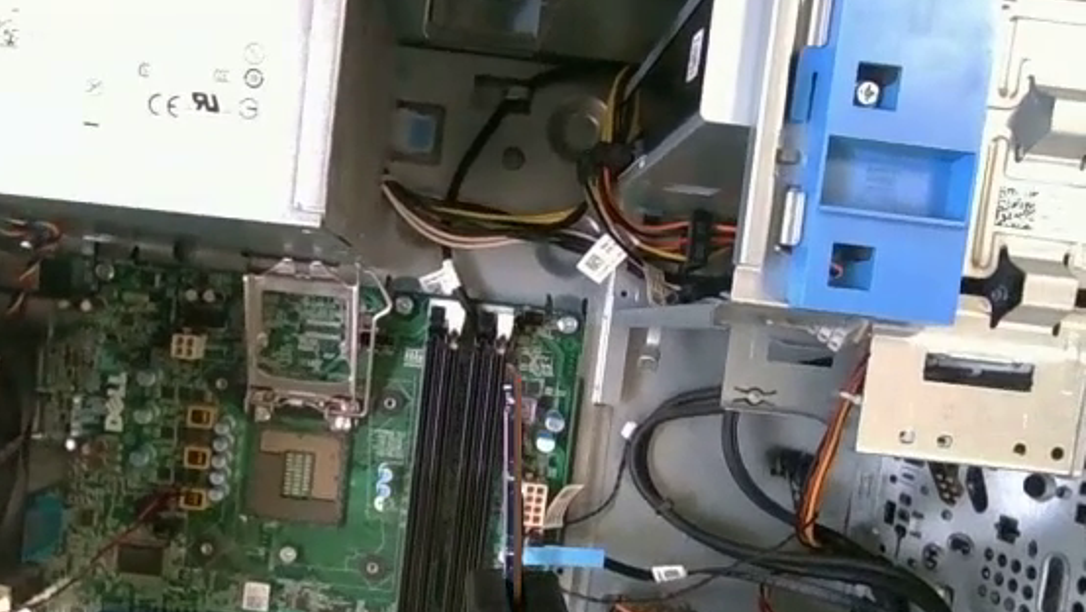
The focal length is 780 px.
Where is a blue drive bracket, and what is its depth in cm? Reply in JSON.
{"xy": [887, 101], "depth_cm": 18.7}
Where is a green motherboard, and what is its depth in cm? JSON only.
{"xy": [259, 561], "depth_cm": 34.9}
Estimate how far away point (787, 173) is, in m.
0.19
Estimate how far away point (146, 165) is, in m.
0.20
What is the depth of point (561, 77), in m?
0.34
